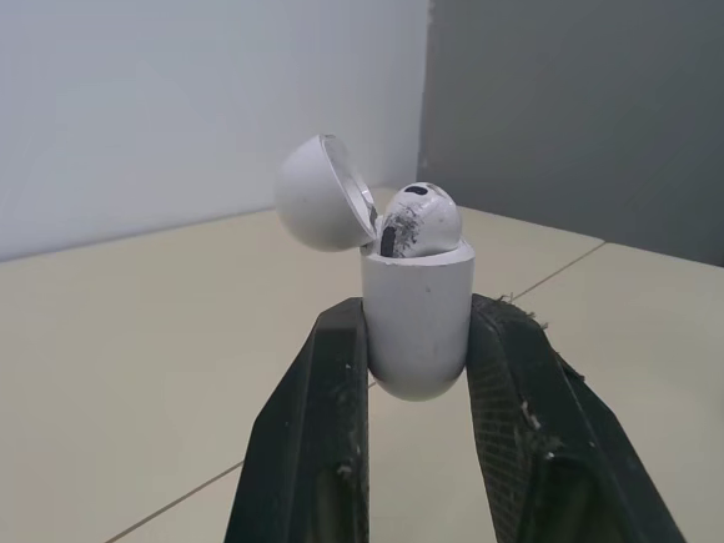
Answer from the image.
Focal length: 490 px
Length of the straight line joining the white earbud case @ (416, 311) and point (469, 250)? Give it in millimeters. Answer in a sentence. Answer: The direct distance between the white earbud case @ (416, 311) and point (469, 250) works out to 14mm.
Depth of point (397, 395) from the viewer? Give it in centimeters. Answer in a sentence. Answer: Along the camera's viewing axis, point (397, 395) is 8.8cm out.
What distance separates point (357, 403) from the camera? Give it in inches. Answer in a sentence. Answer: In camera coordinates, point (357, 403) has a depth of 2.6in.
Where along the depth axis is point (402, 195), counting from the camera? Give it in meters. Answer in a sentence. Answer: Along the camera's viewing axis, point (402, 195) is 0.084m out.
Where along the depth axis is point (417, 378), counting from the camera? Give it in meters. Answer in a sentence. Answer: The range from the camera to point (417, 378) is 0.084m.
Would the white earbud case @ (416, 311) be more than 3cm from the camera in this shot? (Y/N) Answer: Y
